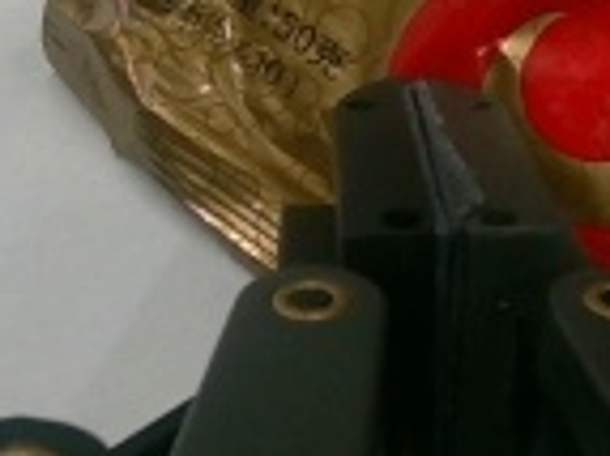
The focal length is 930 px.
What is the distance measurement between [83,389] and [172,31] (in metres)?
0.04

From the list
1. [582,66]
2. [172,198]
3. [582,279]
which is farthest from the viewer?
[172,198]

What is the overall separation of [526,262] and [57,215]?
6.6cm

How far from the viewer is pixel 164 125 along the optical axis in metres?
0.10

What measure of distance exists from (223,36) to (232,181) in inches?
0.63

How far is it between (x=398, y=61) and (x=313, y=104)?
10 millimetres

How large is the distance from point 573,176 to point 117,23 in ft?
0.17

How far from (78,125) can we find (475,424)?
71mm

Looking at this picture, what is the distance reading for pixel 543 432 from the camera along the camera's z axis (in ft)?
0.23

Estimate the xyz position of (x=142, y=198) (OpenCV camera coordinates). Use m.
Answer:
(-0.020, -0.004, 0.118)

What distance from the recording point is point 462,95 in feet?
0.31

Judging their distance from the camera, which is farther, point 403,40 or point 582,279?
point 403,40

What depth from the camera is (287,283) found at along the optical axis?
0.07 metres

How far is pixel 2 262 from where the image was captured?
4.54 inches

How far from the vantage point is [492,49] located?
9.5 centimetres

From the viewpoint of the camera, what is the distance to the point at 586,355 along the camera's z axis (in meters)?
0.06

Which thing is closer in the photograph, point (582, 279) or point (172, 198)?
point (582, 279)

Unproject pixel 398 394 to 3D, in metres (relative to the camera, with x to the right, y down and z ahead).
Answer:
(0.008, 0.013, 0.075)

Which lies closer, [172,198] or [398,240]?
[398,240]

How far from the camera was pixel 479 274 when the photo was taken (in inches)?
2.84

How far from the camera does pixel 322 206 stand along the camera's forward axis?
0.294 ft

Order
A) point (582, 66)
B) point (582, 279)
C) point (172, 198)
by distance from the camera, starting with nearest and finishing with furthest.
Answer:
point (582, 279)
point (582, 66)
point (172, 198)

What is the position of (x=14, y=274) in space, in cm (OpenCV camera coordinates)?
(-3.5, 0.6, 11.4)
